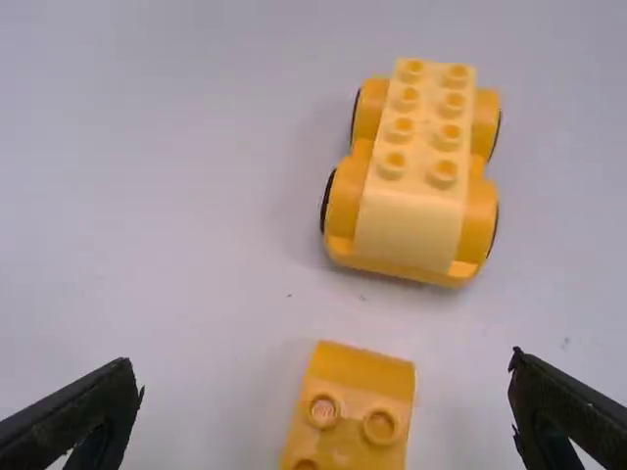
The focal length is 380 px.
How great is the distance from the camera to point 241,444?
12.2 centimetres

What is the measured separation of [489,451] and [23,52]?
0.32m

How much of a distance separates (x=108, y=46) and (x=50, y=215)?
4.92 inches

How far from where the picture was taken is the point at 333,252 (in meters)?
0.14

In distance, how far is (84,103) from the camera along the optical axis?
0.683 feet

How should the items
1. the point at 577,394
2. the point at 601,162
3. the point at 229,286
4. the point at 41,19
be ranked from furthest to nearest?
the point at 41,19
the point at 601,162
the point at 229,286
the point at 577,394

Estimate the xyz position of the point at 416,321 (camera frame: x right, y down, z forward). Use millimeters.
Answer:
(34, 30, 139)

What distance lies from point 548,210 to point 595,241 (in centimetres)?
2.1

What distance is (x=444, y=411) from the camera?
0.12 metres

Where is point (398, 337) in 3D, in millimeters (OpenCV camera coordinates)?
(27, 35, 136)

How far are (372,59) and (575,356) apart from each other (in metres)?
0.17

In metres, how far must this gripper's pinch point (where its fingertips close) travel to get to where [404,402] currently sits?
0.03

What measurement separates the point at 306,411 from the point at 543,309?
95 mm

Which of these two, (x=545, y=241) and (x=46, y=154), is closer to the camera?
(x=545, y=241)

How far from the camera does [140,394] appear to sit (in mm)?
130

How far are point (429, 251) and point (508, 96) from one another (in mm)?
122

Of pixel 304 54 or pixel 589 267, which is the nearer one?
pixel 589 267

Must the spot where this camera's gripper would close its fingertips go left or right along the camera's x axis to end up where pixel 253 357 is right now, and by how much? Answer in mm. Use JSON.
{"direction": "left", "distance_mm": 25}

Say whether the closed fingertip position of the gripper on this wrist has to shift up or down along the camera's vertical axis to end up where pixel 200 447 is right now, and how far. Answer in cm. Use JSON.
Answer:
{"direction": "down", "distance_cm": 3.3}

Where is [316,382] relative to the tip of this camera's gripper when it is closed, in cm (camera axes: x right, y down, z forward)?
(-0.2, 0.6, 1.3)

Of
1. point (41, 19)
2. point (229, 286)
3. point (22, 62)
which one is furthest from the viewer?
point (41, 19)

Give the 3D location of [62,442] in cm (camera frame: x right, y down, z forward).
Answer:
(-4.7, 3.7, 6.8)

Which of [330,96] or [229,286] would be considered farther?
[330,96]

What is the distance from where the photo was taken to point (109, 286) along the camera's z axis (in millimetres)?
152

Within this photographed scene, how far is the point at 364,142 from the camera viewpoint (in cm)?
15.1

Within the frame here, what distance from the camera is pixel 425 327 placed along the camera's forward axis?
0.452 feet

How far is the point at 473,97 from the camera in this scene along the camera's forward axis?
0.460 feet
